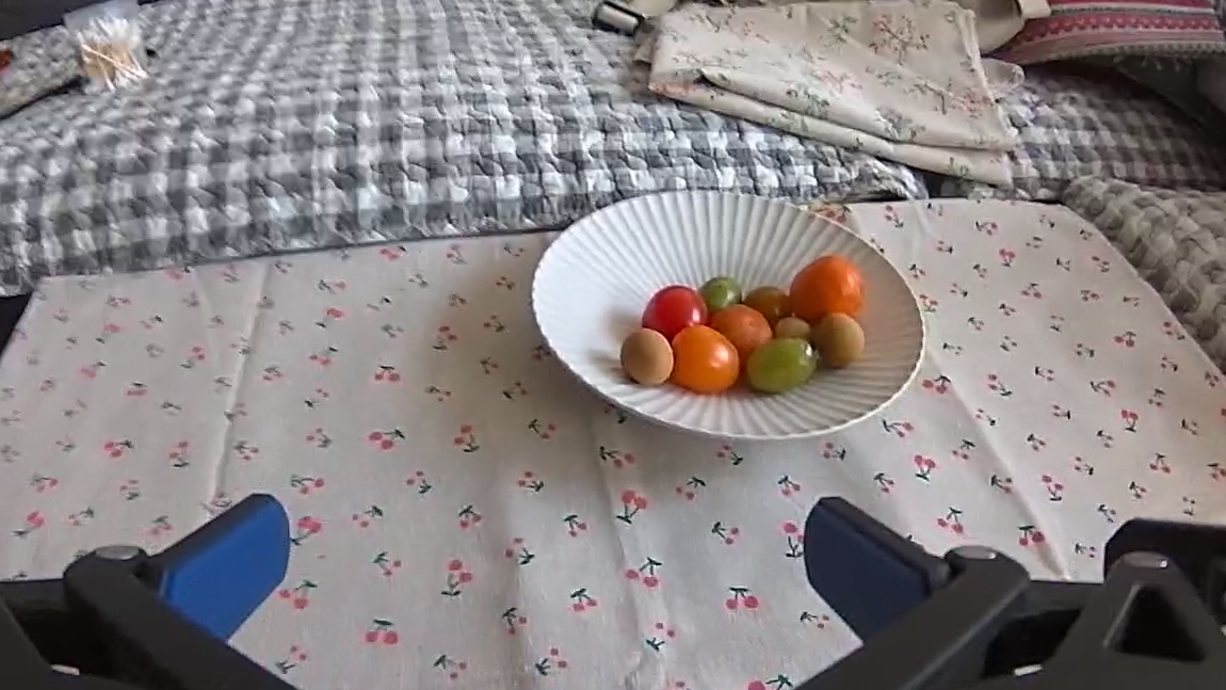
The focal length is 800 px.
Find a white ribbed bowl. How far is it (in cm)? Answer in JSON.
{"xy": [865, 388], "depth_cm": 37.6}
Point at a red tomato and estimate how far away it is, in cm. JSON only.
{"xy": [672, 310], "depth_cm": 42.0}
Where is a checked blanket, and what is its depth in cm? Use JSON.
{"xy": [342, 131], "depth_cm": 54.5}
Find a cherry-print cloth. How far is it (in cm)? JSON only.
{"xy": [449, 507], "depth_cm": 36.5}
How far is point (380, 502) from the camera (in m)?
0.369
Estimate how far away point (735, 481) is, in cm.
37.4
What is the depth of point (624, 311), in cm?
45.2
